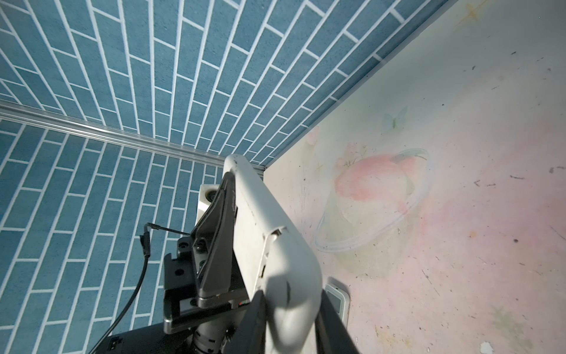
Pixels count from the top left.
please estimate depth for the point at (75,20)
A: 0.183 m
B: 0.334 m
C: 0.100 m
D: 0.055 m
-> B: 0.334 m
I want to know how far the point at (123,211) is from the camera.
A: 1.153 m
B: 0.578 m
C: 4.592 m
D: 2.301 m
-> B: 0.578 m
Is the distance from the camera to the point at (334,101) greater than the distance to the point at (436,11)?
A: No
B: Yes
-> B: Yes
how much further is the point at (305,20) than the point at (488,251) from the cam
A: 0.123 m
B: 0.208 m
C: 0.073 m
D: 0.043 m
-> A: 0.123 m
